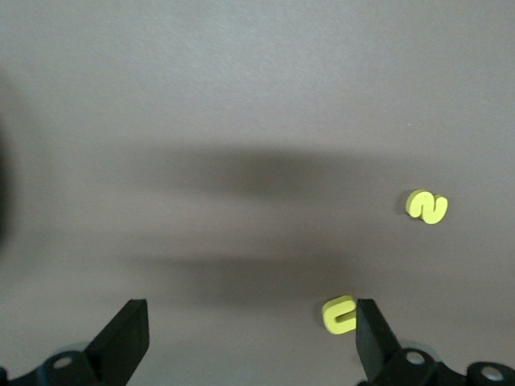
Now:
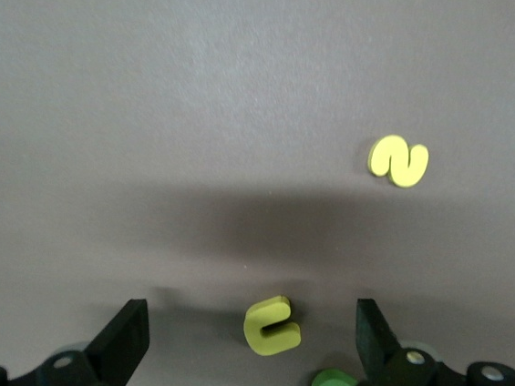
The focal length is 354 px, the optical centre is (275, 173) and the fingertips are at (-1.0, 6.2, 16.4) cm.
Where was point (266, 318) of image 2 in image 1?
[338, 311]
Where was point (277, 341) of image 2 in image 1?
[345, 325]
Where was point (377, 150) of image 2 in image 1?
[414, 201]
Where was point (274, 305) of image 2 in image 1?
[344, 302]
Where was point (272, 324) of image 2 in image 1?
[340, 313]
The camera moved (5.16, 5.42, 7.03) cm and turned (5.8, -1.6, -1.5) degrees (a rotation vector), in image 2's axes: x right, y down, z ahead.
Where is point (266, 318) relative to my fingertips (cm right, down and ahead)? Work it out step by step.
In image 1: (338, 311)
Lens distortion: small
With the camera's turn undone = (338, 311) rotated by (-5.8, 1.6, 1.5) degrees = (347, 357)
Parallax in x = 347 - 266 = 81 px
Pixels from centre = 347 - 275 = 72 px
Depth = (focal length * move right - pixels from centre * move ahead) / parallax = (354 * 5.16 - 72 * 7.03) / 81 = (1826.64 - 506.16) / 81 = 1320.48 / 81 = 16.3 cm
Right of the camera = (x - centre x) * depth / focal length = (266 - 275) * 16.3 / 354 = -0.4 cm
Down from the camera = (y - centre y) * depth / focal length = (318 - 173) * 16.3 / 354 = 6.7 cm
From the fingertips = (right, down, depth) - fingertips = (-0.4, 6.7, 16.3) - (-1.0, 6.2, 16.4) = (0.6, 0.5, -0.1) cm
Between the fingers? yes
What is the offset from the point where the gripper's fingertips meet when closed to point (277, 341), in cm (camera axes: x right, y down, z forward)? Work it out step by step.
In image 1: (345, 325)
Lens distortion: small
With the camera's turn undone = (345, 325) rotated by (-5.8, 1.6, 1.5) degrees = (354, 373)
Parallax in x = 354 - 277 = 77 px
Pixels from centre = 354 - 275 = 79 px
Depth = (focal length * move right - pixels from centre * move ahead) / parallax = (354 * 5.16 - 79 * 7.03) / 77 = (1826.64 - 555.37) / 77 = 1271.27 / 77 = 16.5 cm
Right of the camera = (x - centre x) * depth / focal length = (277 - 275) * 16.5 / 354 = 0.1 cm
Down from the camera = (y - centre y) * depth / focal length = (341 - 173) * 16.5 / 354 = 7.8 cm
From the fingertips = (right, down, depth) - fingertips = (0.1, 7.8, 16.5) - (-1.0, 6.2, 16.4) = (1.1, 1.6, 0.1) cm
Between the fingers? maybe
